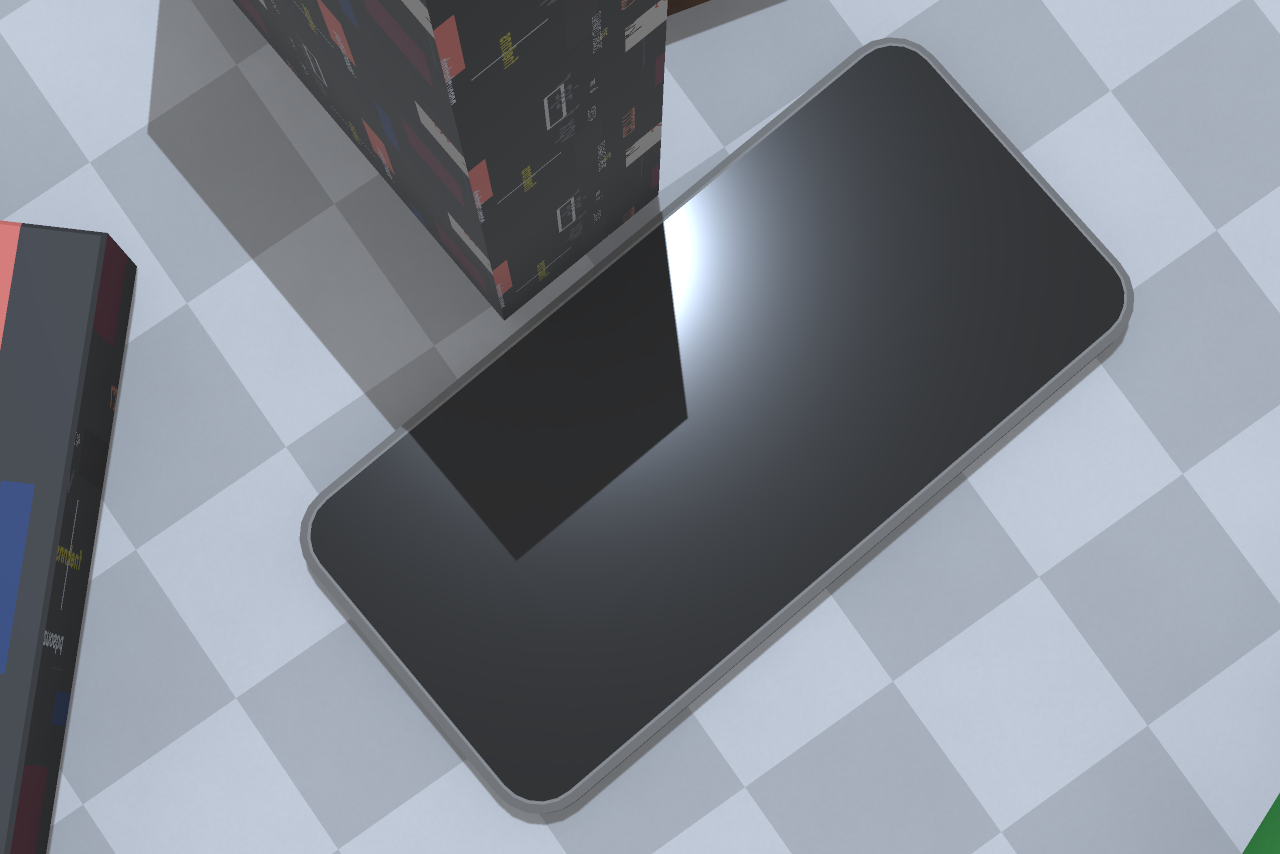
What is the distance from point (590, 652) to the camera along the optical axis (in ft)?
1.36

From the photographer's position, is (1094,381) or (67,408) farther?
(1094,381)

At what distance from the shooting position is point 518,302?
426 mm

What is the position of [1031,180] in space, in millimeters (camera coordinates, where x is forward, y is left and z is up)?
(427, -68, 43)

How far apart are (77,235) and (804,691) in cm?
14.5

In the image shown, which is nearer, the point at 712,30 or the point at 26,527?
the point at 26,527

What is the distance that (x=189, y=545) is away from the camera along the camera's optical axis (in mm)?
425

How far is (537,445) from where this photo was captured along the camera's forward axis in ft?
1.38

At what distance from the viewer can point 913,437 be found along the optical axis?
420 millimetres

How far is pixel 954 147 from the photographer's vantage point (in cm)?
42.8

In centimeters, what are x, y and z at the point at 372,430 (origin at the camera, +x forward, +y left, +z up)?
(42.8, 4.7, -0.1)

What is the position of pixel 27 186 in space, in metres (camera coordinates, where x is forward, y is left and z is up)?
(0.435, 0.109, 0.043)

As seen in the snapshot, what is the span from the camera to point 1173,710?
421mm

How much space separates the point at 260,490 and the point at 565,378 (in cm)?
5.7

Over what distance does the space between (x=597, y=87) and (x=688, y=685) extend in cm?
11.5

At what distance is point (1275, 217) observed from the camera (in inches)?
17.12

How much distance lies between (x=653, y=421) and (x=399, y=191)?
0.06m

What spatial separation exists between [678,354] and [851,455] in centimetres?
3.4

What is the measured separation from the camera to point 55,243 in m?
0.41

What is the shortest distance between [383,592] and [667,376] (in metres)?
0.06
